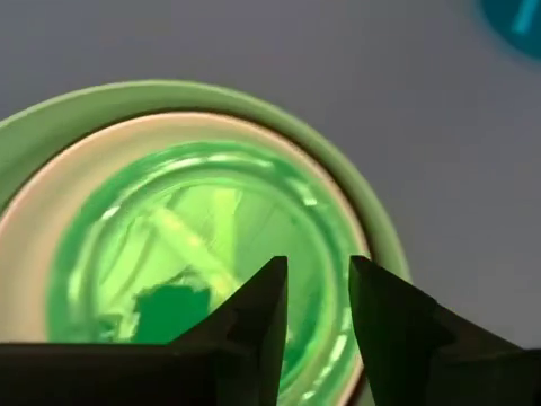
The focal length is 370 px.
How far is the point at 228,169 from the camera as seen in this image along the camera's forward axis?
207mm

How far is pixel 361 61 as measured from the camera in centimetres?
28.1

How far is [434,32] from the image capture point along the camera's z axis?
30.6 centimetres

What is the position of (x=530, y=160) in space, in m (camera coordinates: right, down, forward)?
(0.220, -0.036, 0.299)

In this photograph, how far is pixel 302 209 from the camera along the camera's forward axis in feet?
0.69

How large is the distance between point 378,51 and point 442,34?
70 mm

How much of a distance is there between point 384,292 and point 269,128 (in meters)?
0.15

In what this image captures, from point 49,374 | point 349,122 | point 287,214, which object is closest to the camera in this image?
point 49,374

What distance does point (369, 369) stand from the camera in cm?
8.6

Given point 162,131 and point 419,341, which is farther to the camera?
point 162,131

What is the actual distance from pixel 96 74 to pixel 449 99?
263 mm

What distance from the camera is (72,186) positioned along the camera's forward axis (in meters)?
0.18

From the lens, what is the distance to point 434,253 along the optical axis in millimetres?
259

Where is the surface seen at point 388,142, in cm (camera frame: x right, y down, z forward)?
(8.8, -4.5, 27.0)

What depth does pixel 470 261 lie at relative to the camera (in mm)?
264

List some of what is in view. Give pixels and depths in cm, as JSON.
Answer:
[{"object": "translucent green plate", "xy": [201, 244], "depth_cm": 20.2}]

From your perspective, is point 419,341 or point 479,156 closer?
point 419,341
